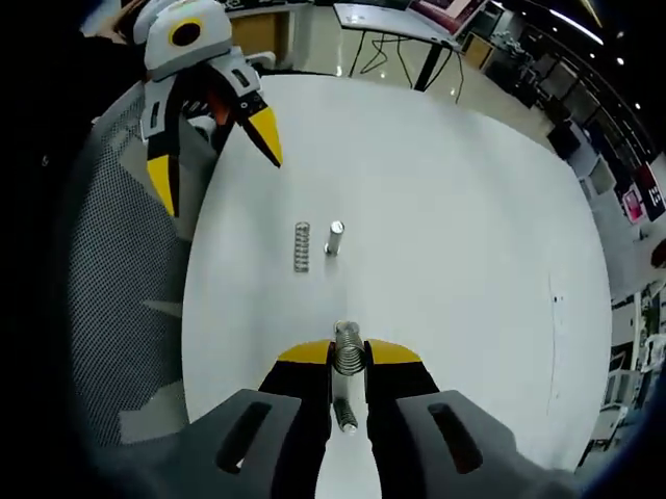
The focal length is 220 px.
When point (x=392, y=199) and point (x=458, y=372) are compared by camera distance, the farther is point (x=392, y=199).
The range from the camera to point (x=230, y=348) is 7.3 inches.
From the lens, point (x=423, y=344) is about 8.3 inches away.
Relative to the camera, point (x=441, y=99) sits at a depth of 16.1 inches.
